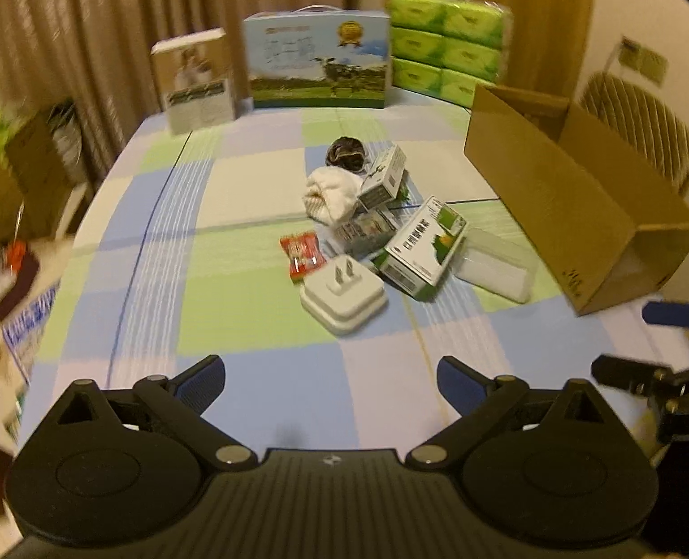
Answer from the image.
Prompt: Estimate the true distance between the spot at pixel (468,120) and the spot at pixel (482,303). [cm] Tell me briefly.
Response: Best guess: 47.3 cm.

Prompt: Is the spot at pixel (468,120) nearer to the camera than the spot at pixel (484,374), or the other way round? Tell me briefly.
Response: I'd say the spot at pixel (484,374).

Prompt: What is the distance between the camera and the spot at pixel (308,248)? [cm] Tell me briefly.
Response: Maybe 33.8 cm.

